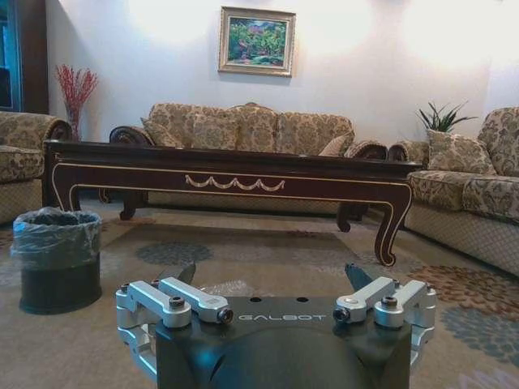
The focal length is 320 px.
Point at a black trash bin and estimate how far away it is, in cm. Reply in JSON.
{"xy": [54, 242], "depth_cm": 90.2}
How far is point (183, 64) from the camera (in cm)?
337.4
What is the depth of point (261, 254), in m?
1.617
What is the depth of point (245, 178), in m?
1.465
